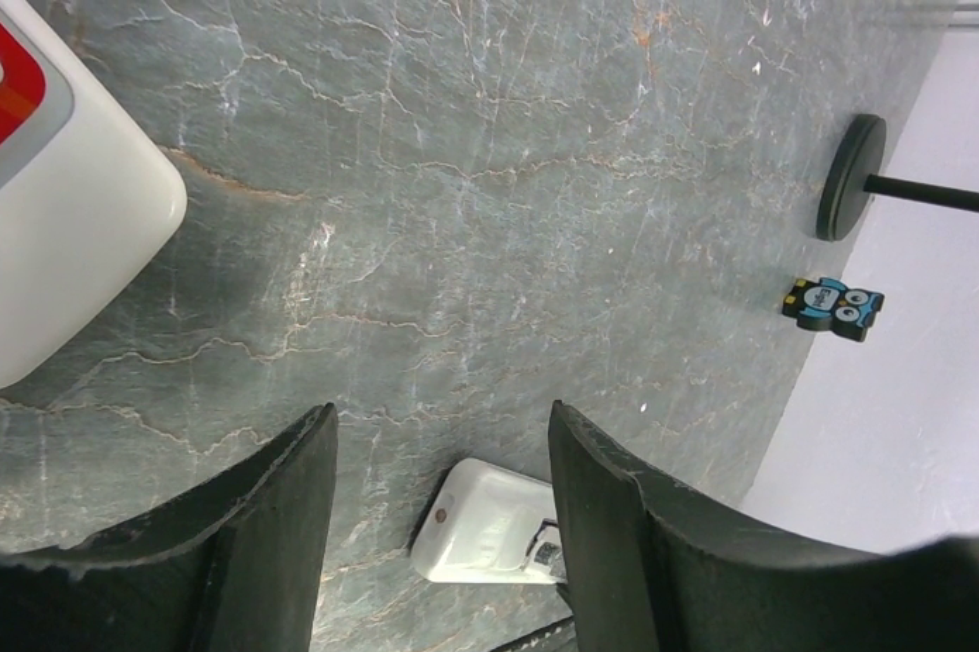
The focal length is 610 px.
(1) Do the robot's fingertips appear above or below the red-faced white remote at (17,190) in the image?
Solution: below
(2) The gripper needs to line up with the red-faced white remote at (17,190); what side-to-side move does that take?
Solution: 0.067 metres left
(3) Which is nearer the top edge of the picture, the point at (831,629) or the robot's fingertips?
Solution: the robot's fingertips
